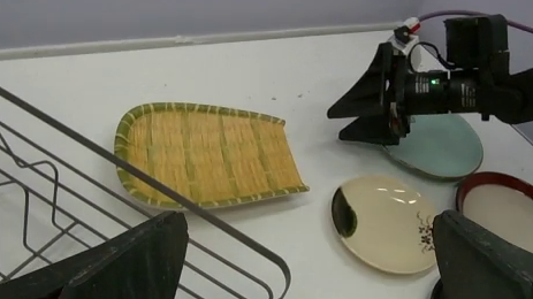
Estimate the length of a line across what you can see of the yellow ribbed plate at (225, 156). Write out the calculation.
Real size ≈ 20.6 cm
Edges: (114, 148), (295, 164)
Size in pixels = √((295 - 114)² + (164 - 148)²) = 182 px
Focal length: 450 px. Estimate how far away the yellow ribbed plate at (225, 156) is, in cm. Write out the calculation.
Depth = focal length · real size / size in pixels = 450 · 20.6 / 182 = 50.9 cm
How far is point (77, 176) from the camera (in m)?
0.479
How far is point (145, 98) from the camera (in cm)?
59.6
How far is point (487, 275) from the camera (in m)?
0.099
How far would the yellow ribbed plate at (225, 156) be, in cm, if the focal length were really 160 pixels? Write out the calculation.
Depth = focal length · real size / size in pixels = 160 · 20.6 / 182 = 18.1 cm
